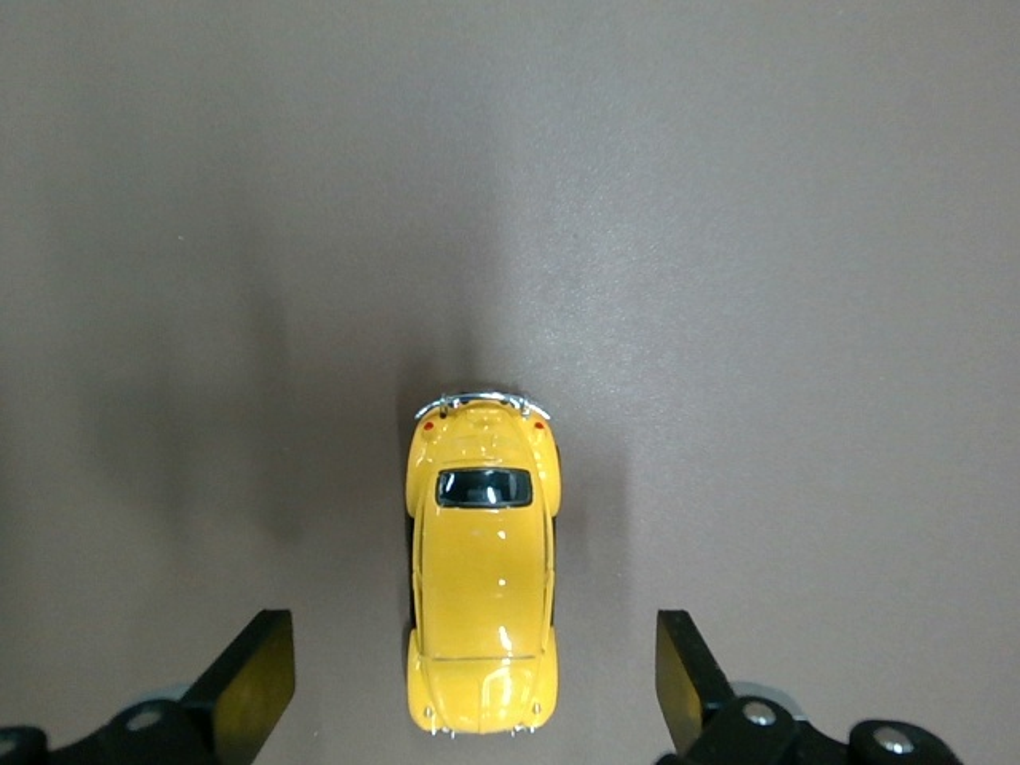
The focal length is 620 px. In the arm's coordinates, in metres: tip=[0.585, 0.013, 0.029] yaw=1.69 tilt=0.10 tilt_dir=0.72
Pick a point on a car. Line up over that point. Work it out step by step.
Car: at (480, 574)
Where the gripper would land: (476, 620)
Gap right in the image ~ 0.002 m
Gap up in the image ~ 0.013 m
Image right, in the arm's axes = (cos(yaw), sin(yaw)) = (cos(1.69), sin(1.69)) = (-0.119, 0.993)
Image up, in the arm's axes = (-sin(yaw), cos(yaw)) = (-0.993, -0.119)
Move = gap right * image right + gap up * image up = 0.002 * (-0.119, 0.993) + 0.013 * (-0.993, -0.119) = (-0.013, 0.000) m
New position = tip + move = (0.585, 0.013) + (-0.013, 0.000) = (0.572, 0.013) m
Length of the move = sqrt((-0.013)**2 + 0.000**2) = 0.013 m
Lined up already (within 0.02 m)? 0.013 < 0.02, so yes
